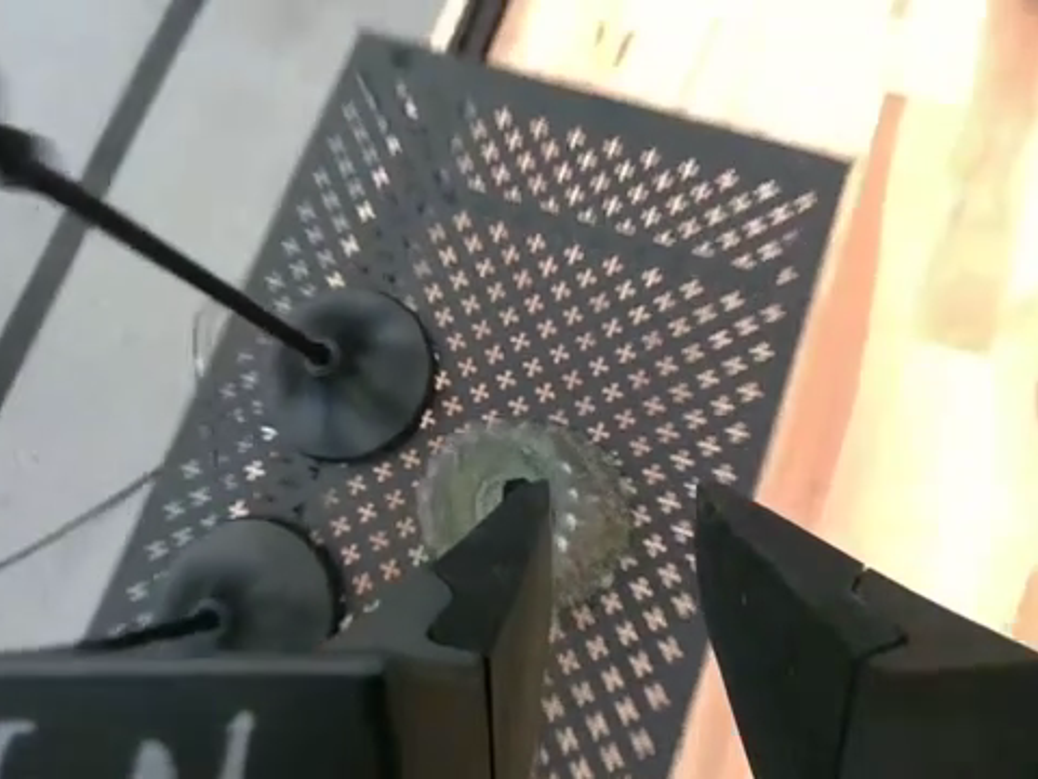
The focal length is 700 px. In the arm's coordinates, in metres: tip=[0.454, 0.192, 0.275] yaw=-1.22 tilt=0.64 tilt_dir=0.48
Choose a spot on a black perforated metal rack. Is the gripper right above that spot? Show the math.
Black perforated metal rack: at (593, 234)
Where the gripper would land: (633, 566)
Offset right in the image ≈ -0.012 m
Offset up in the image ≈ 0.128 m
Image right, in the arm's axes = (cos(yaw), sin(yaw)) = (cos(-1.22), sin(-1.22)) = (0.344, -0.939)
Image up, in the arm's axes = (-sin(yaw), cos(yaw)) = (0.939, 0.344)
Move = offset right × image right + offset up × image up = -0.012 × (0.344, -0.939) + 0.128 × (0.939, 0.344) = (0.116, 0.055) m
Goal = tip + move = (0.454, 0.192) + (0.116, 0.055) = (0.570, 0.247) m
Length of the move = √(0.116² + 0.055²) = 0.128 m
Lined up (within 0.02 m)? 0.128 ≥ 0.02, so no
